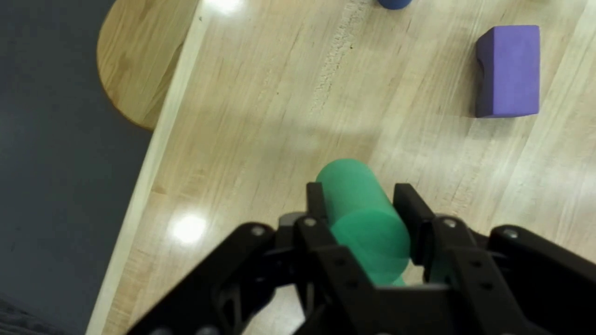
depth from camera for the purple block
Use a full sentence.
The distance from the camera to the purple block is 295 mm.
how long the purple block is? Use a full sentence.
Along its longest axis, the purple block measures 79 mm.
